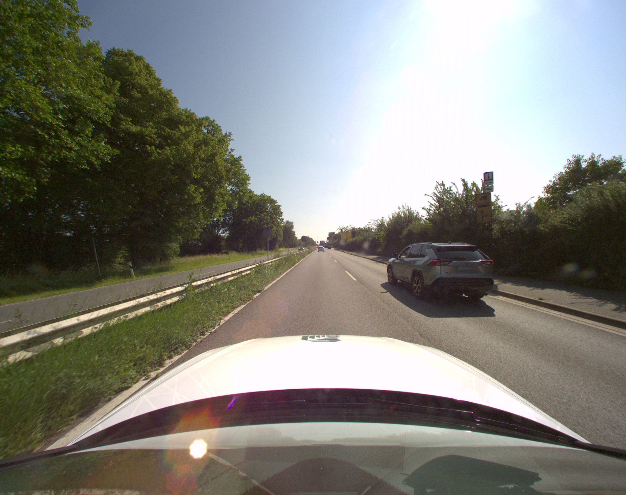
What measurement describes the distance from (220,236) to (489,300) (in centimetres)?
6737

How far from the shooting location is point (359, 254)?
3921cm

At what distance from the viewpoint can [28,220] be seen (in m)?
20.2

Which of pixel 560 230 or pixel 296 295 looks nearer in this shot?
pixel 296 295

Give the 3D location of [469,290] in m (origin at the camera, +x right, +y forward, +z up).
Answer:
(3.43, 5.28, -0.99)

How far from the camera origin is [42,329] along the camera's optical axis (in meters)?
2.48

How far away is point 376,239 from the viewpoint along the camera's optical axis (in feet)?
113

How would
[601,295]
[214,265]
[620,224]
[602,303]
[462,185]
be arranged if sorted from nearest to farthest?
[602,303]
[601,295]
[620,224]
[462,185]
[214,265]

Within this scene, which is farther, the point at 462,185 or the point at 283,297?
the point at 462,185

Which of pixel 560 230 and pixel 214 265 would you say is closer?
pixel 560 230

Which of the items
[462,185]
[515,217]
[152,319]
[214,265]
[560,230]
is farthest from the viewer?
[214,265]

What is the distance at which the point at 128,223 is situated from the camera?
746 inches

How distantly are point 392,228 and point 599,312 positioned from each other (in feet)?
74.0

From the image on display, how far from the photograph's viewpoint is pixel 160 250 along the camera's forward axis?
21692mm

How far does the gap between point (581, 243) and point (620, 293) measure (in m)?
1.79

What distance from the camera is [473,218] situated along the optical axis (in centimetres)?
1300

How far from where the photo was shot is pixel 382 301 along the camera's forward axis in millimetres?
6507

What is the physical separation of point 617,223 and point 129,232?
1109 inches

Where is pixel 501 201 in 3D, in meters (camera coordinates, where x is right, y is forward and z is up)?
(10.58, 13.44, 2.53)

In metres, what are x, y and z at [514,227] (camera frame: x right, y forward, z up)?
(8.42, 10.03, 0.80)

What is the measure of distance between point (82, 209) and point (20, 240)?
12.6m

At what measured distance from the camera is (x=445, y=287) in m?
5.51

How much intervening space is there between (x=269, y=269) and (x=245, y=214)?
153ft
